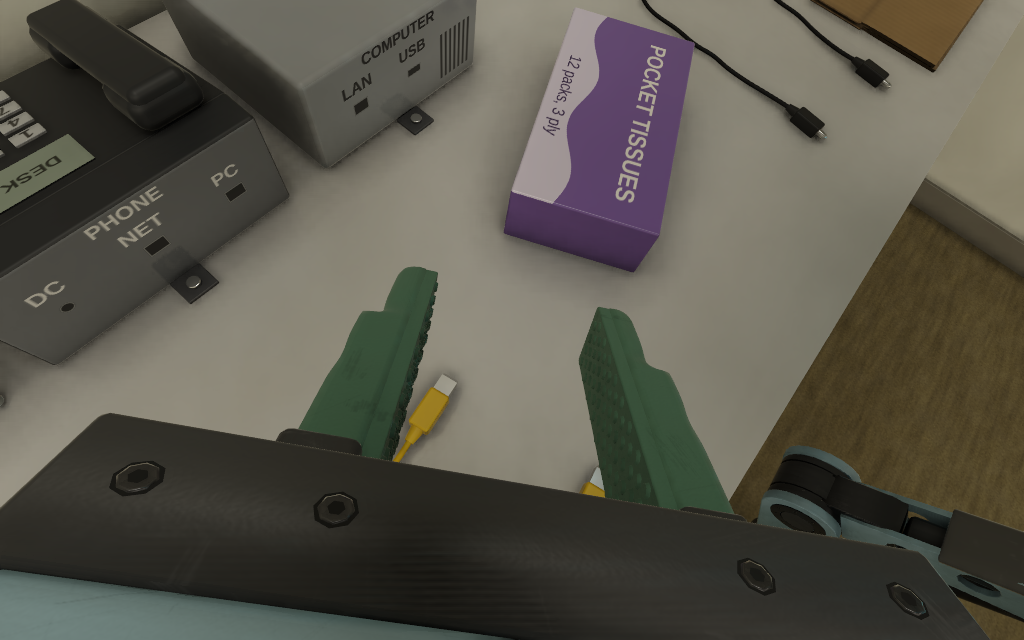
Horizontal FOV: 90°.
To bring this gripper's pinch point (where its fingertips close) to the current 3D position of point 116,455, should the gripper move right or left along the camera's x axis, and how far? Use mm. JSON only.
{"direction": "left", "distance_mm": 43}

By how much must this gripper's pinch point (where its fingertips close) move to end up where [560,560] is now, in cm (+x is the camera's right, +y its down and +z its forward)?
(0.6, 2.8, -9.5)

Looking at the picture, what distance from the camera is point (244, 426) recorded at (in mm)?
331

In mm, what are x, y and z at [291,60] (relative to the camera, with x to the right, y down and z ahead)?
(-149, -176, 346)

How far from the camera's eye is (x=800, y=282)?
0.426 metres

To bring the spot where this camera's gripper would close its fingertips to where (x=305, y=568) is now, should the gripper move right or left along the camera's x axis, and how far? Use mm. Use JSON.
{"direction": "left", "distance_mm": 20}

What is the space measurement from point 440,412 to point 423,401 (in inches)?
0.53

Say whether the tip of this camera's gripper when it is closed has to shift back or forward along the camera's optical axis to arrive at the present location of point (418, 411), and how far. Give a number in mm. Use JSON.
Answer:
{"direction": "forward", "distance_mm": 182}

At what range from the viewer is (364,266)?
38.6 centimetres

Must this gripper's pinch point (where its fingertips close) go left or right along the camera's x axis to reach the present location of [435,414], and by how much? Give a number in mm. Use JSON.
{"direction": "left", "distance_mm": 50}

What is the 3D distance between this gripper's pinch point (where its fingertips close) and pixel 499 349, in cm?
22.0

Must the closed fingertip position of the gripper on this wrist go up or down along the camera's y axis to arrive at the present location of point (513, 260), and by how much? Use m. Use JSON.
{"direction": "up", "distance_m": 0.046}

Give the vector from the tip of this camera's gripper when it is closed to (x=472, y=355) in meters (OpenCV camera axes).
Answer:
(-0.028, 0.026, 0.215)

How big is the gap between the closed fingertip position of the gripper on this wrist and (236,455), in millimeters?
100

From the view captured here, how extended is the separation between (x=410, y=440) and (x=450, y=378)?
0.159 feet

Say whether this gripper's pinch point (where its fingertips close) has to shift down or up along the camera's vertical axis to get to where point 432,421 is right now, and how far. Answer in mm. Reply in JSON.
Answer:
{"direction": "down", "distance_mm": 67}

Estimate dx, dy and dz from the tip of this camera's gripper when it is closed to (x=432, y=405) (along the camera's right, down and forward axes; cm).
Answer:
(-5.2, 5.7, 18.4)

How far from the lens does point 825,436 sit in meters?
1.180

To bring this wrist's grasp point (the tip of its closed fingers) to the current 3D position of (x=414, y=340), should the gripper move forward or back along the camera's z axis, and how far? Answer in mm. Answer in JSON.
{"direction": "back", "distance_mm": 40}
